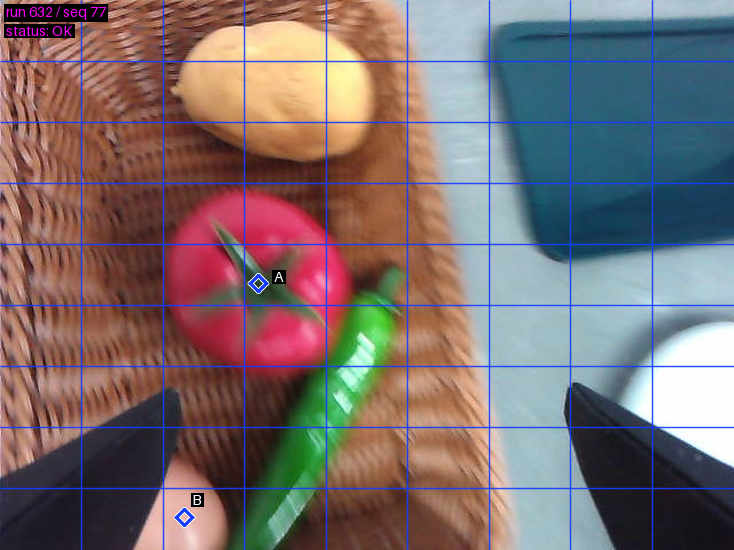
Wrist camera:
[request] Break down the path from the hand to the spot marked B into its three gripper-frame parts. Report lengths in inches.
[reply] 3.2 to the left, then 4.0 down, then 2.6 forward
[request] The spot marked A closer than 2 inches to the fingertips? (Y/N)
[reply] N
